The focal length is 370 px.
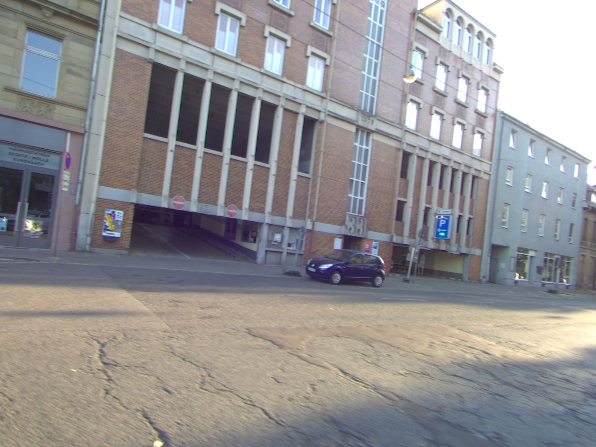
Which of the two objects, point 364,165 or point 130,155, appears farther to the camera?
point 364,165

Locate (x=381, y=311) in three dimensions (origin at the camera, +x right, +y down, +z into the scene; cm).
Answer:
(207, 212, 922)

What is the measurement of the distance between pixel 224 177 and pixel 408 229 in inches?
527

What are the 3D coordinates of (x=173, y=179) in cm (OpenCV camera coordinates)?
(-553, -187, 1607)

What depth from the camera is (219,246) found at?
21585 mm

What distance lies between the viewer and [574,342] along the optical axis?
30.3 ft

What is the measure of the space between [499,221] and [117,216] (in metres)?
29.1

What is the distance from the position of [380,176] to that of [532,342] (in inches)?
625

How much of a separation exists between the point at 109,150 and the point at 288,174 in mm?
8746

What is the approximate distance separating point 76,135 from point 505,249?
32.8 meters

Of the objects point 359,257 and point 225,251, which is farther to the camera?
point 225,251

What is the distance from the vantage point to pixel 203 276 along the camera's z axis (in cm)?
1199

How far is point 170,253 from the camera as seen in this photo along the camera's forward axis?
1735 centimetres

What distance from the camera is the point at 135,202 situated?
1480 centimetres

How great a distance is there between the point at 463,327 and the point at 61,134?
47.9 ft

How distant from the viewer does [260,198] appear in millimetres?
18644

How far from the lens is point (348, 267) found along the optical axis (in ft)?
53.5

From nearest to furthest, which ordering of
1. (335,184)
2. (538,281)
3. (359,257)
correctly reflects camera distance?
(359,257), (335,184), (538,281)

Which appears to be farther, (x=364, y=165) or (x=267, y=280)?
(x=364, y=165)

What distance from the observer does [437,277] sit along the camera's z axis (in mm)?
29871

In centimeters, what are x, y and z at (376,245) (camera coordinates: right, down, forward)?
(485, 135, 2320)

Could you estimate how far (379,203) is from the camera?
23227 millimetres

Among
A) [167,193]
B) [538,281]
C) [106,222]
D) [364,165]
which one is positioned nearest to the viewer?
[106,222]
